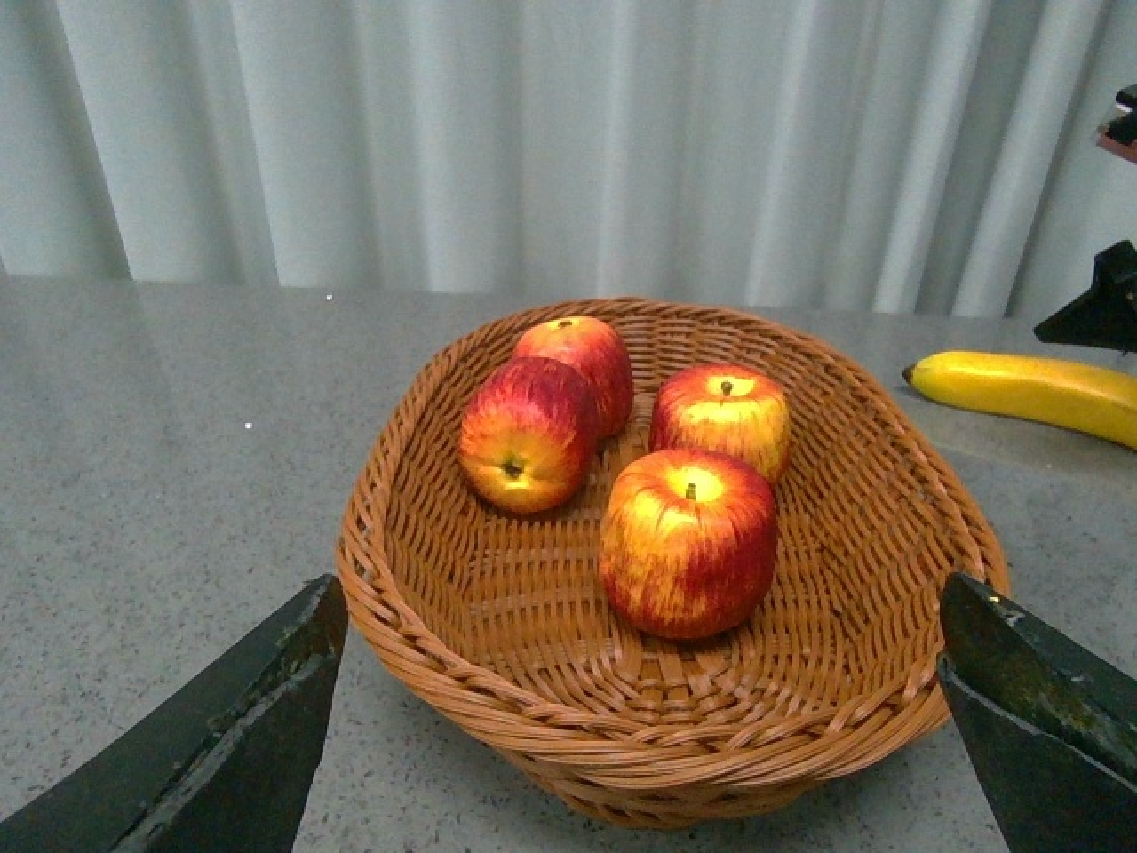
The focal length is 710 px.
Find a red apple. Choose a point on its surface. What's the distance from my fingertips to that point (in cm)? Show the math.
Where the fingertips would meet: at (630, 586), depth ≈ 10.2 cm
Red apple: at (581, 342), depth ≈ 37.7 cm
Ahead = object depth − fingertip depth = 37.7 − 10.2 = 27.5 cm
Right of the fingertips ≈ -0.2 cm
Down from the fingertips ≈ -7.2 cm
Distance = √(ahead² + right² + down²) = √(27.5² + (-0.2)² + (-7.2)²) = 28.4 cm
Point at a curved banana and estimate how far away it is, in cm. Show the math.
Position in the image: (1072, 395)
Opposite edges: (1018, 415), (1032, 355)
Apparent span = √((1032 − 1018)² + (415 − 355)²) = 62 px
True span ≈ 4.2 cm
Distance from the camera = focal length × true span ÷ apparent span = 710 × 4.2 ÷ 62 = 48.1 cm
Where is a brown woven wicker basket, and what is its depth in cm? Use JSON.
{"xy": [480, 605], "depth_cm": 29.5}
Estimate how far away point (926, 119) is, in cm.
58.7
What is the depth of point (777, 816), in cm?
22.9
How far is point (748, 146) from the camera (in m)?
0.621
